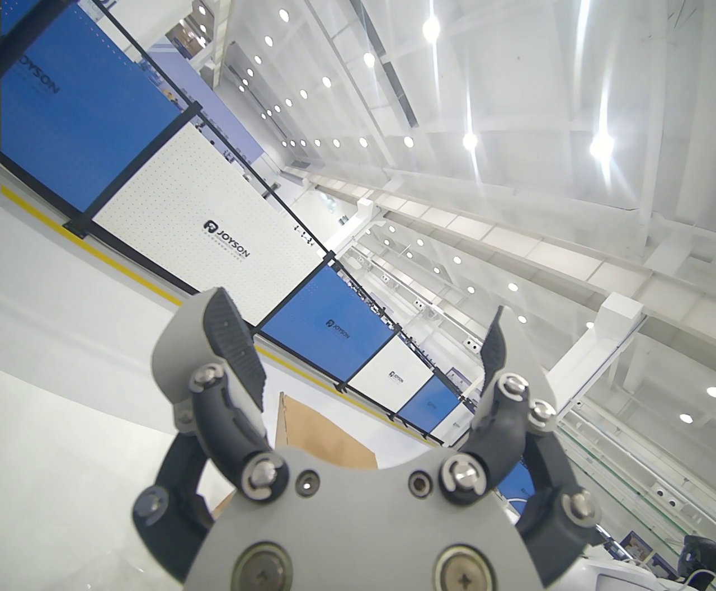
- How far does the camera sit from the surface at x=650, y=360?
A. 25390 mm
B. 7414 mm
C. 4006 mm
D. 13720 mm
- B
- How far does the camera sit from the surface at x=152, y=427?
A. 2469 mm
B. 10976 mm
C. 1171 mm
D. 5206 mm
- C
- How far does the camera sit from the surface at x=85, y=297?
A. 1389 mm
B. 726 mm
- A
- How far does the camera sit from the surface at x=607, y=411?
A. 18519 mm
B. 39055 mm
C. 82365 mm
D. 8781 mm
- D
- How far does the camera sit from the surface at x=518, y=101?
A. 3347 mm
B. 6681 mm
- B
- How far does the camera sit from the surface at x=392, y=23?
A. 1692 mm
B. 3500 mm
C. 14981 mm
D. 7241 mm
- D
